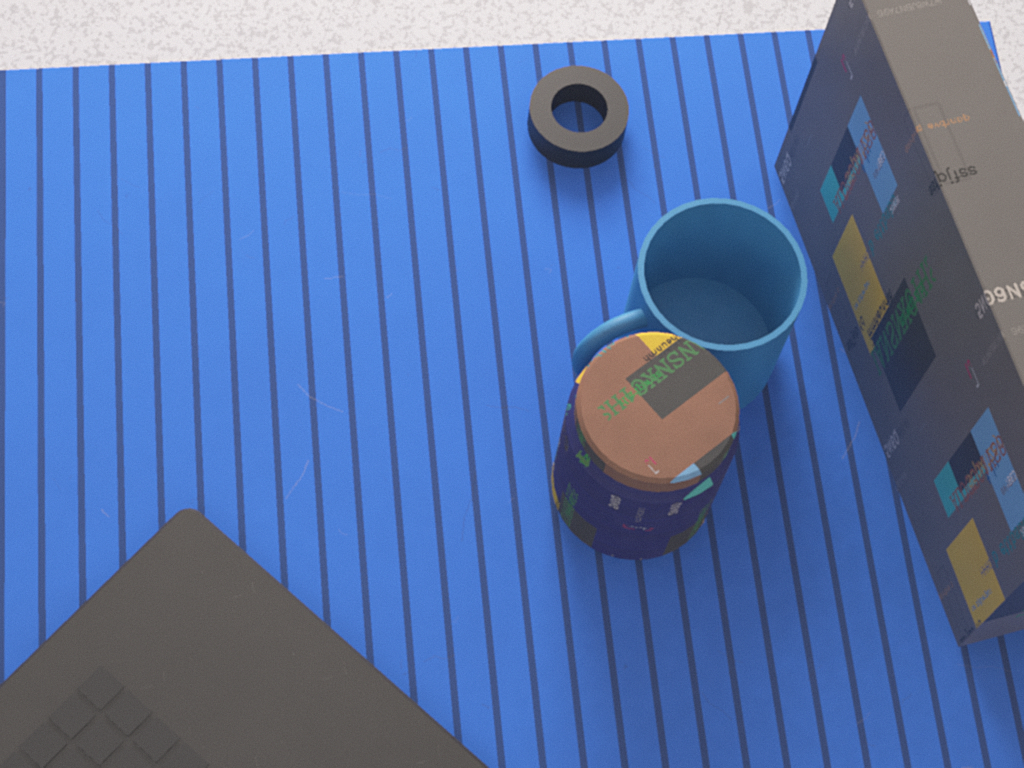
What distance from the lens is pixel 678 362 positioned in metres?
0.924

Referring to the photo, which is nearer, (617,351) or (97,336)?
(617,351)

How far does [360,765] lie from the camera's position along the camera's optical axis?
93.5cm

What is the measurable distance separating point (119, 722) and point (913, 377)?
0.424 meters

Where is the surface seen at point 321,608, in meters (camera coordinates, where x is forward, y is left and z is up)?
(0.978, 0.096, -0.113)

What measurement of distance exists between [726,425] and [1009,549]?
14.2 cm

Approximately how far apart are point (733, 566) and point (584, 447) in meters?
0.134

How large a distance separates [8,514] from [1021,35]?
129.3cm

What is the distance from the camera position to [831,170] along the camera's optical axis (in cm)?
101.0

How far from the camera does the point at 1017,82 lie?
6.295ft

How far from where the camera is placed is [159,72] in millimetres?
1097

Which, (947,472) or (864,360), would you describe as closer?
(947,472)

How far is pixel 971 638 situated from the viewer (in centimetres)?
97.9

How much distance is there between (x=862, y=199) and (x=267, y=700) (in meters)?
0.387

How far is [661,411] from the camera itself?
913 mm

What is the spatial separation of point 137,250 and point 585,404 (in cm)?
28.8

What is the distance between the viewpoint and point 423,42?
1.893m

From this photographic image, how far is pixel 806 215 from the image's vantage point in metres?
1.063

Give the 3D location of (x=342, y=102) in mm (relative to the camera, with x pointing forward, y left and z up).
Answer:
(1097, 96, 159)

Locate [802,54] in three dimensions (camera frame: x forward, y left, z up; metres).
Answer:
(1.130, -0.169, 0.192)
